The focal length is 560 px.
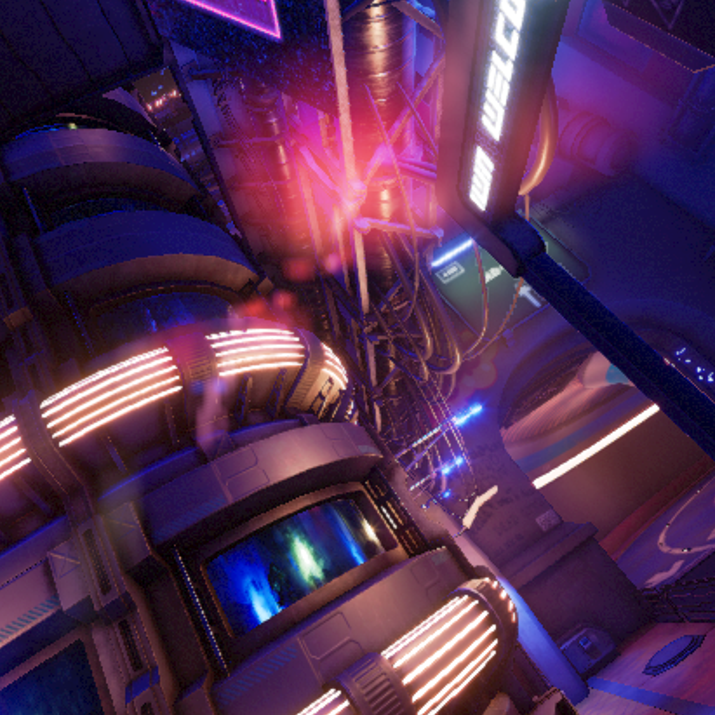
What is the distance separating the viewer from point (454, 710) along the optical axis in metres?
7.52

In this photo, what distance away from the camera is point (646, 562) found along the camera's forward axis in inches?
1618

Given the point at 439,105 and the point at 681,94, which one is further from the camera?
the point at 681,94

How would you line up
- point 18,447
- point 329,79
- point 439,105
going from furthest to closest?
point 439,105, point 329,79, point 18,447

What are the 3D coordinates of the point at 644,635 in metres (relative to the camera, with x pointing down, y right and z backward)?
(10.29, 10.63, -24.27)

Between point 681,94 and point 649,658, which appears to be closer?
point 649,658

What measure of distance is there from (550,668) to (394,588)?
17.6m

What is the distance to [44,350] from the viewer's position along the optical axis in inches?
320

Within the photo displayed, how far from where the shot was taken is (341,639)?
275 inches

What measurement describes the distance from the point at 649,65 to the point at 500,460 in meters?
25.4

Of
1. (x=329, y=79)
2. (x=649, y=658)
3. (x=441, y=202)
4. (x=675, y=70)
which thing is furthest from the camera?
(x=675, y=70)

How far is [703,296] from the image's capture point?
32.1m

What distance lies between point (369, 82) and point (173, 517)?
699 centimetres

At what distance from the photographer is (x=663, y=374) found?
395cm

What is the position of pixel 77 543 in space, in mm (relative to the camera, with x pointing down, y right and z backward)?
(2273, -3502, -6868)

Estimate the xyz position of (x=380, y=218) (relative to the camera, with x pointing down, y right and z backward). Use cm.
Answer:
(-298, 43, -1156)

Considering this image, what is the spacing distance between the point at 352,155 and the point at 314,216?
14.4 ft

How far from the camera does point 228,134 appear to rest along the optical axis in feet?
41.4

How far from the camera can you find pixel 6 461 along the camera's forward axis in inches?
269

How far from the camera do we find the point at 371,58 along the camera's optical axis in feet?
26.2

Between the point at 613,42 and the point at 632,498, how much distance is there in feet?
154

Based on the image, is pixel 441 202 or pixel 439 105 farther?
pixel 439 105

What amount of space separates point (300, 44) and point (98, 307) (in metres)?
5.57
